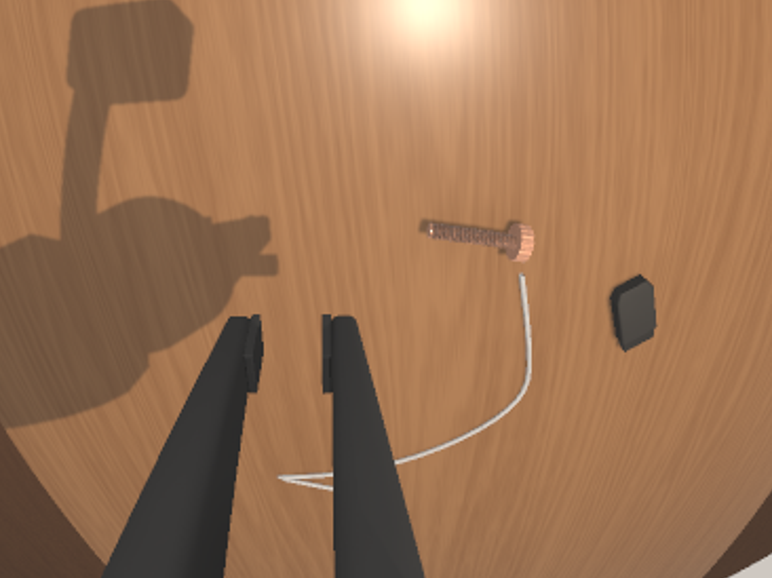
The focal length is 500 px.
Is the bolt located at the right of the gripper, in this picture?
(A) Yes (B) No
(A) Yes
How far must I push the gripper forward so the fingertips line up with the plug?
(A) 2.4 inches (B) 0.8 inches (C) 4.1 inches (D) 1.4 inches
(C) 4.1 inches
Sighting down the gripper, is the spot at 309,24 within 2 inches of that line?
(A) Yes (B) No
(B) No
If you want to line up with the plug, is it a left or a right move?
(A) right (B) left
(A) right
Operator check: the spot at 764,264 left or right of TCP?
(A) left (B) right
(B) right
